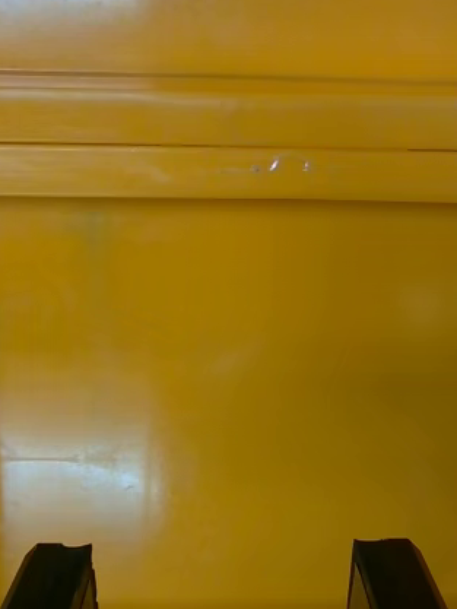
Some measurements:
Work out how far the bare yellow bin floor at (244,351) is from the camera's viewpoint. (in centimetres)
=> roughly 25.9 centimetres
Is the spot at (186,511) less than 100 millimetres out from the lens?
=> nope
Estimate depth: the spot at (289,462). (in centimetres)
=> roughly 28.1 centimetres
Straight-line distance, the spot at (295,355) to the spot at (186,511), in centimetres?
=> roughly 10.1 centimetres
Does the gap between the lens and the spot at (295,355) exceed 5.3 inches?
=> yep
